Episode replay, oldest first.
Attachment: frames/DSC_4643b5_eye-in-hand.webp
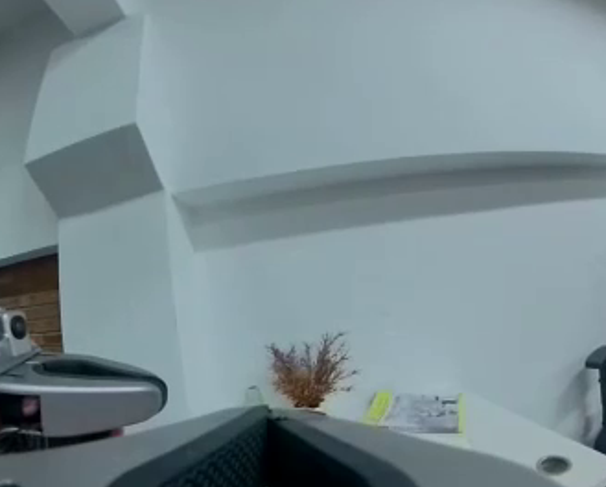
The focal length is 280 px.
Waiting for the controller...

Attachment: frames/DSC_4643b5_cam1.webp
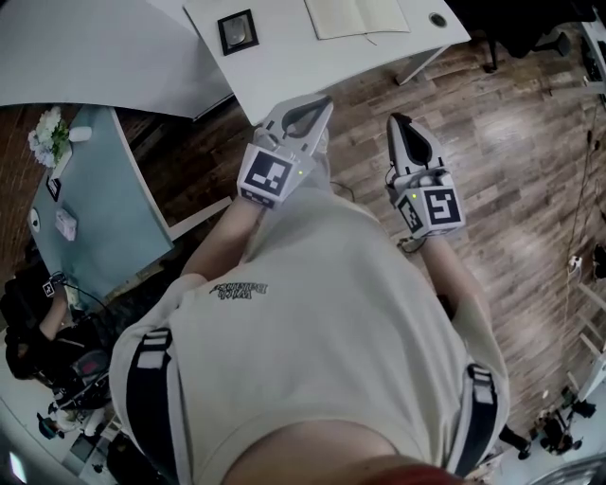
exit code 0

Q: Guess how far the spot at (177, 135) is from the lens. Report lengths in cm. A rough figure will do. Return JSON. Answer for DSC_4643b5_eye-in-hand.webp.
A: {"answer_cm": 77}
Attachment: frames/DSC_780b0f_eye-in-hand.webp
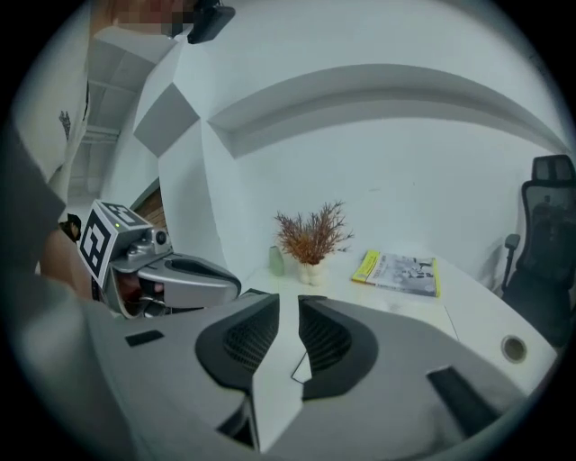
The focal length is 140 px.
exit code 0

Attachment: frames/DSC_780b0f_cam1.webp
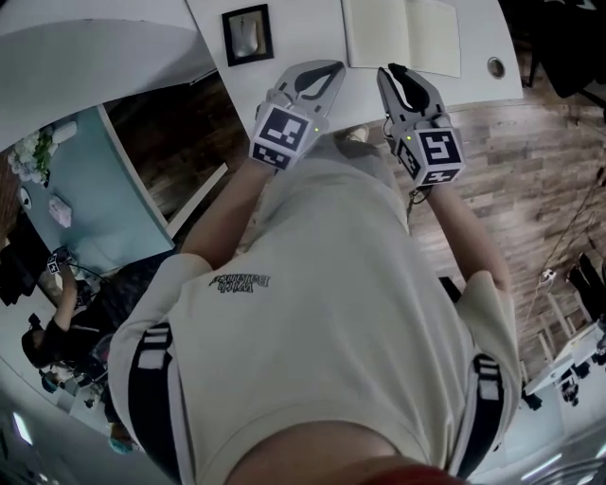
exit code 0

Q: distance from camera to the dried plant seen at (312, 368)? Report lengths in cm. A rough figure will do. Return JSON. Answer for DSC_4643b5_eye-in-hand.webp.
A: {"answer_cm": 68}
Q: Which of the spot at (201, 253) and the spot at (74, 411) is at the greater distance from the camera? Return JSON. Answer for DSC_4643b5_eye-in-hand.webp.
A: {"answer": "spot at (201, 253)"}
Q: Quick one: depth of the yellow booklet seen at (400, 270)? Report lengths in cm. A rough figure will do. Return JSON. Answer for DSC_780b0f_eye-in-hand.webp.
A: {"answer_cm": 35}
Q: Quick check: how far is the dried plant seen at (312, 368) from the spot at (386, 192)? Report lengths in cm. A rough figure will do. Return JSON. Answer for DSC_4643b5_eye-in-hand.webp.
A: {"answer_cm": 61}
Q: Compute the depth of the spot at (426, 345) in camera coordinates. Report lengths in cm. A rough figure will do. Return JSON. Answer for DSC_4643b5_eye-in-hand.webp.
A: {"answer_cm": 83}
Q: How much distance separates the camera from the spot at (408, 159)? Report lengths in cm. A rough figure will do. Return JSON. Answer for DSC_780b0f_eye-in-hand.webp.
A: {"answer_cm": 39}
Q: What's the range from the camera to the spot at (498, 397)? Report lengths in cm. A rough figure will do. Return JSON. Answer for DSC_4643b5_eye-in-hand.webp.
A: {"answer_cm": 80}
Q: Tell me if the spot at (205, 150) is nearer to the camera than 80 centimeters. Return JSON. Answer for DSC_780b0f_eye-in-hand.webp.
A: {"answer": true}
